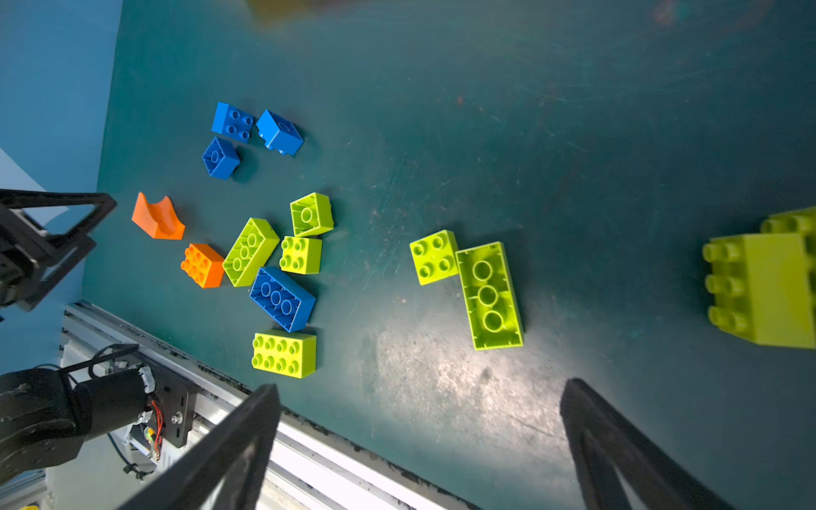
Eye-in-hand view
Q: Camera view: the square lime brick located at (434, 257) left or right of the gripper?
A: Right.
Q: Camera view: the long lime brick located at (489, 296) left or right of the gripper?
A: Right.
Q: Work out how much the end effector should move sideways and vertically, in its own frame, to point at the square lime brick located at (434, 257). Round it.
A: Right 2 centimetres and down 2 centimetres.
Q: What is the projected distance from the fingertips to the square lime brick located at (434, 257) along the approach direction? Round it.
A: 12 centimetres.
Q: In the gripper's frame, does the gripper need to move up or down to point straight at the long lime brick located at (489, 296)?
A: Down.
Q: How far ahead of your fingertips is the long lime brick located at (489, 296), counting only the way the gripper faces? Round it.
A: 10 centimetres.
